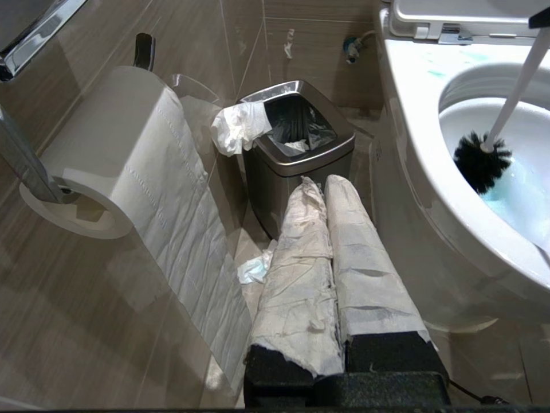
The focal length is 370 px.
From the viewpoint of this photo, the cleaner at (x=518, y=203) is 62.7 centimetres away.
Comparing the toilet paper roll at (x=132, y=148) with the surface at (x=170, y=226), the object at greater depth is the surface at (x=170, y=226).
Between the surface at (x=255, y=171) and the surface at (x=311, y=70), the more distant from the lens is the surface at (x=311, y=70).
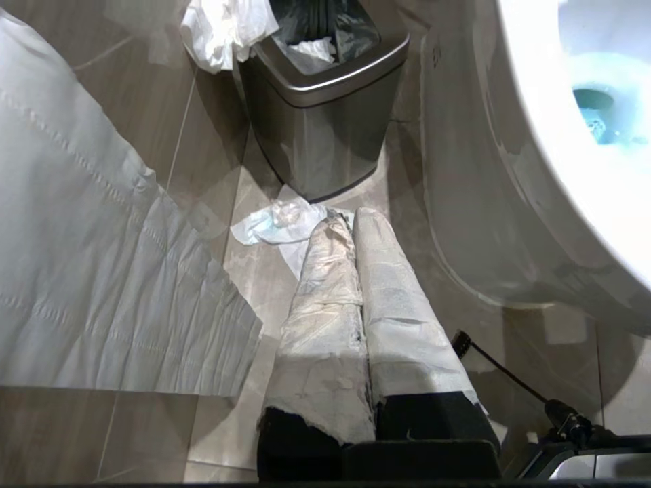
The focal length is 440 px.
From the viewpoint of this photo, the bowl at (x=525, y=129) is 34.9 centimetres away.
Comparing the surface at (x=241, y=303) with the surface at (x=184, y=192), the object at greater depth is the surface at (x=184, y=192).
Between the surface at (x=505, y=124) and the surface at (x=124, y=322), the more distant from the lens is the surface at (x=505, y=124).
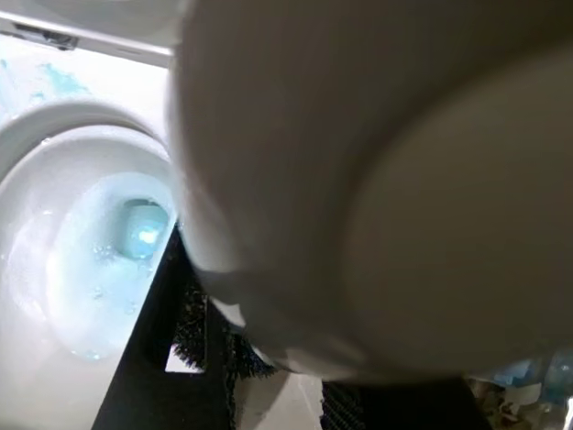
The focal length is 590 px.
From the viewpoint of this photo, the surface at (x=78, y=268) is 71.5 centimetres away.
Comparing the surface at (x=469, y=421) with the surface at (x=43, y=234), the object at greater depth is the surface at (x=43, y=234).
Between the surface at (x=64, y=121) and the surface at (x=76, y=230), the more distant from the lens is the surface at (x=76, y=230).
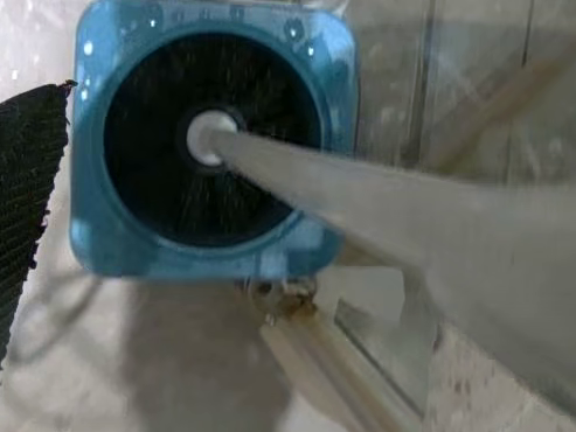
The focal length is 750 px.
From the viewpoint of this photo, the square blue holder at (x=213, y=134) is 26.1 centimetres away.
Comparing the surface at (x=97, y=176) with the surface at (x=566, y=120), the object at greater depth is the surface at (x=566, y=120).
